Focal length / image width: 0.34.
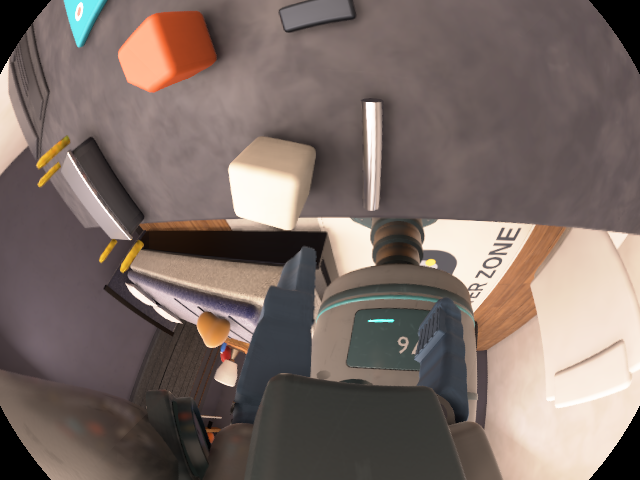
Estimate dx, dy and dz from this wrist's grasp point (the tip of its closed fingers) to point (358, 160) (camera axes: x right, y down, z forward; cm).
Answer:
(3.6, -8.0, 0.5)

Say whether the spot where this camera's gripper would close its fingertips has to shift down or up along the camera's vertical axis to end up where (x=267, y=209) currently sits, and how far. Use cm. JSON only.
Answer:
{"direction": "up", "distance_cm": 4.1}

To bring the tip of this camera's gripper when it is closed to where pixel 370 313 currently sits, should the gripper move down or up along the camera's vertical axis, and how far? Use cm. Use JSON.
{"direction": "down", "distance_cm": 8.6}

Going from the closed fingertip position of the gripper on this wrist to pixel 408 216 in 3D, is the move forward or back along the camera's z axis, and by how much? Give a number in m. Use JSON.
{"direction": "forward", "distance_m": 0.034}

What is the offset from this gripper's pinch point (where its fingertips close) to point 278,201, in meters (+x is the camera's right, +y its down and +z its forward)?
(-0.020, -0.045, -0.013)

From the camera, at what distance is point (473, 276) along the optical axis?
4.241 feet

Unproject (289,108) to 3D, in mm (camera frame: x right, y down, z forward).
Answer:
(-22, -93, 133)

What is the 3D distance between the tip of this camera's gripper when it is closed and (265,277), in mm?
1077

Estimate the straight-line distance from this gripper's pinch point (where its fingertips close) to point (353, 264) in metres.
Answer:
1.371

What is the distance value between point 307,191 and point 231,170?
0.064m

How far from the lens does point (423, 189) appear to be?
0.158m

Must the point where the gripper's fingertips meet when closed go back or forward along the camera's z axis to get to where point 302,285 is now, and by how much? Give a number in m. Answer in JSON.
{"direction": "back", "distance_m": 0.049}

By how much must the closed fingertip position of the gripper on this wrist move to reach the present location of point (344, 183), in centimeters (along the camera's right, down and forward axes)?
(2.7, -6.7, 2.4)

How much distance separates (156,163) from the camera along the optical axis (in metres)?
0.196

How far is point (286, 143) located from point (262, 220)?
0.059 meters

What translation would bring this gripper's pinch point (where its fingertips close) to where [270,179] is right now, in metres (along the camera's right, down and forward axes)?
(-0.023, -0.057, -0.025)

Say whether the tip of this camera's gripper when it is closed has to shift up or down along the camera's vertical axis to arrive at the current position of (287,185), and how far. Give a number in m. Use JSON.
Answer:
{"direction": "up", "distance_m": 0.053}

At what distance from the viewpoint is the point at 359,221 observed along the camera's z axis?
919 millimetres

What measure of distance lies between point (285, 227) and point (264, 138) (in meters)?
0.070

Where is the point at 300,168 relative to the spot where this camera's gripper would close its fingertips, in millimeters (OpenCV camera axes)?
(-5, -65, -20)
